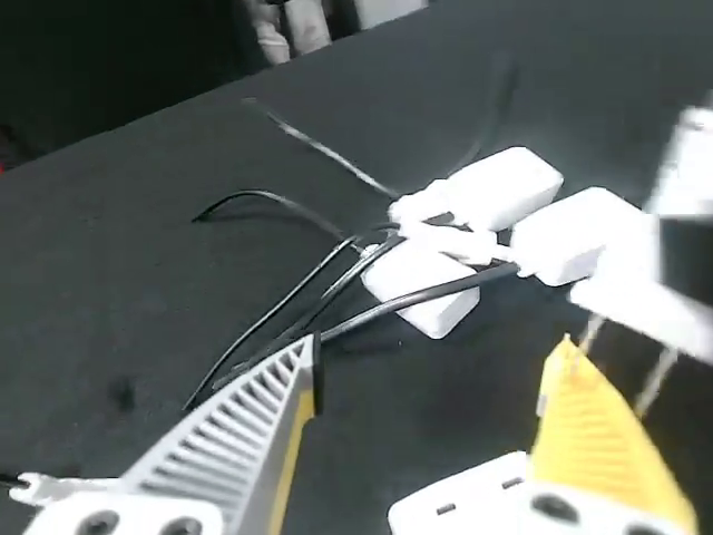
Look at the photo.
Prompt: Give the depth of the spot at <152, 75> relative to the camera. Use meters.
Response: The depth is 0.642 meters.

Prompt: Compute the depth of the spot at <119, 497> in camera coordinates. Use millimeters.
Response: Its depth is about 74 millimeters.

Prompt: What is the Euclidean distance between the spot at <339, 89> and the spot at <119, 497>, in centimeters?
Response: Around 33.3 centimeters.

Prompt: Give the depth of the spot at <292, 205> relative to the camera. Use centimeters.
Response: It's roughly 28.8 centimeters from the lens.

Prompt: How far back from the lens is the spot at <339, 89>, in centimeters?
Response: It's roughly 36.6 centimeters from the lens.

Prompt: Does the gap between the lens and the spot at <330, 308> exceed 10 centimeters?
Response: Yes

